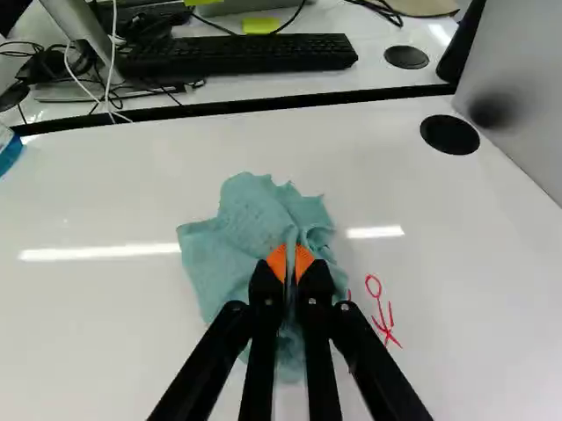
Input: Depth reading at the glossy white table at (105, 333)?
[1] 425 mm [2] 107 mm [3] 848 mm [4] 213 mm
Output: [4] 213 mm
Input: By what amount is the point at (123, 17) deeper than the point at (118, 301)?
[1] 318 mm [2] 148 mm
Output: [1] 318 mm
Input: How far does the camera sit from the point at (95, 219)?
[1] 100 mm [2] 283 mm [3] 168 mm [4] 477 mm
Output: [2] 283 mm
Input: Which one is closer up, the point at (214, 25) or the point at (240, 132)?
[1] the point at (214, 25) [2] the point at (240, 132)
Output: [2] the point at (240, 132)
Input: does the point at (390, 191) sit closer to the lens than the point at (465, 324) does
[1] No [2] Yes
Output: [1] No
